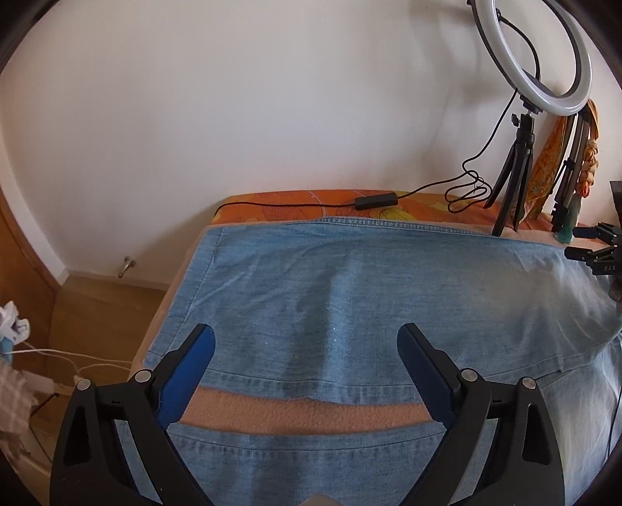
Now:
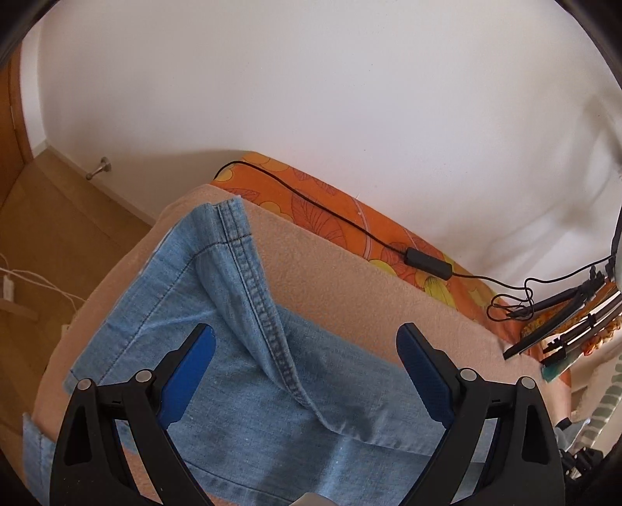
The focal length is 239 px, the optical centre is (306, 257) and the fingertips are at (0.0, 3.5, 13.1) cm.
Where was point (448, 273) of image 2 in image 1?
[394, 199]
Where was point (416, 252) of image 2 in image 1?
[364, 198]
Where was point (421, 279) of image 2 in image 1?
[376, 213]
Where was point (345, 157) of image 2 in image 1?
[286, 167]
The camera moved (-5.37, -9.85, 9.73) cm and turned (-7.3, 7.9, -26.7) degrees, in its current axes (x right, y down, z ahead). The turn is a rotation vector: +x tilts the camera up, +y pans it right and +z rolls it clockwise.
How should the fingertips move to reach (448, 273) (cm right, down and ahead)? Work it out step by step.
In image 1: (394, 199)
Lens distortion: large, but it has little effect on this depth
With the camera's turn undone = (394, 199) rotated by (7.3, -7.9, 26.7) degrees = (384, 208)
Parallax in y = 208 - 273 = -65 px
Pixels from centre = 208 - 257 = -49 px
Depth = (focal length × move down - pixels from centre × move ahead) / parallax = (239 × (-9.85) - (-49) × 9.73) / (-65) = (-2354.15 - (-476.77)) / (-65) = -1877.38 / (-65) = 28.9 cm
Right of the camera ≈ 19.6 cm
Down from the camera ≈ 2.1 cm
From the fingertips = (right, down, depth) - fingertips = (19.6, 2.1, 28.9) - (0.0, 3.5, 13.1) = (19.6, -1.4, 15.8) cm
Between the fingers? no
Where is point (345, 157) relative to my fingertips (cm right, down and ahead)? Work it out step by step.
In image 1: (286, 167)
Lens distortion: small
With the camera's turn undone = (286, 167) rotated by (7.3, -7.9, 26.7) degrees = (305, 123)
Parallax in x = 305 - 345 = -40 px
Pixels from centre = 305 - 306 = -1 px
Depth = (focal length × move right - pixels from centre × move ahead) / parallax = (239 × (-5.37) - (-1) × 9.73) / (-40) = (-1283.43 - (-9.73)) / (-40) = -1273.7 / (-40) = 31.8 cm
Right of the camera ≈ 5.5 cm
Down from the camera ≈ -14.4 cm
From the fingertips = (right, down, depth) - fingertips = (5.5, -14.4, 31.8) - (0.0, 3.5, 13.1) = (5.5, -17.9, 18.7) cm
Between the fingers? no
